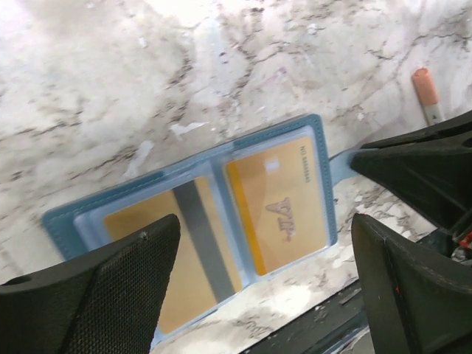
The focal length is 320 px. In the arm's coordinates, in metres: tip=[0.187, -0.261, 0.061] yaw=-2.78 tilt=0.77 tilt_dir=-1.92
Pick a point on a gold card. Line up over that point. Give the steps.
Gold card: at (272, 176)
Going straight down, the gripper lands at: (227, 193)
Offset right in the picture ≈ 0.027 m
Offset up in the picture ≈ 0.007 m
Picture right, in the arm's axes = (cos(yaw), sin(yaw)) = (cos(-2.78), sin(-2.78)) = (-0.935, -0.354)
Picture up, in the arm's axes = (-sin(yaw), cos(yaw)) = (0.354, -0.935)
Move = offset right × picture right + offset up × picture up = 0.027 × (-0.935, -0.354) + 0.007 × (0.354, -0.935) = (-0.023, -0.016) m
Goal = tip + move = (0.187, -0.261) + (-0.023, -0.016) = (0.164, -0.277) m
Distance to move = √((-0.023)² + (-0.016)²) = 0.028 m
Lined up already (within 0.02 m)? 0.028 ≥ 0.02, so no
